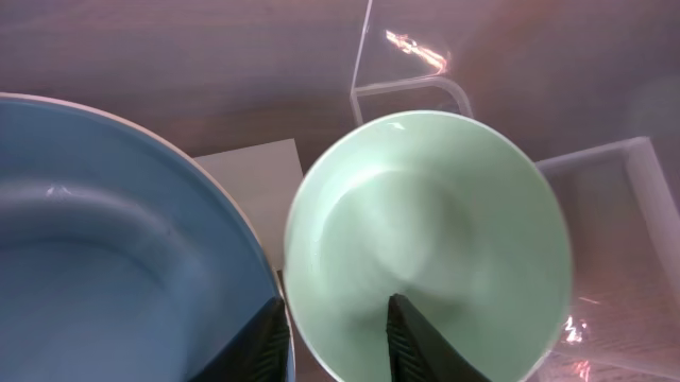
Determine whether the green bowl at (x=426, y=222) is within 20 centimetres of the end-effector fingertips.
yes
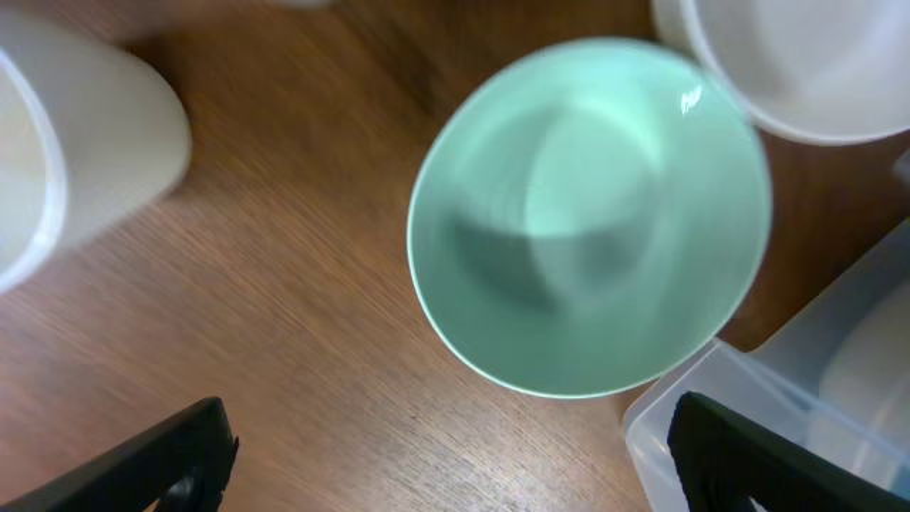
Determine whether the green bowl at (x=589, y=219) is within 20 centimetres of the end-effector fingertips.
yes
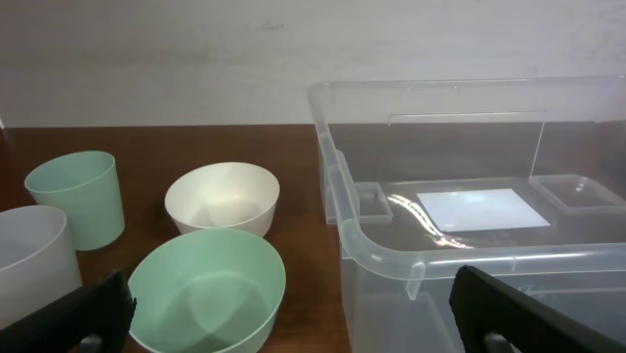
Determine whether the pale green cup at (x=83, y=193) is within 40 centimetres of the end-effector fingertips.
yes
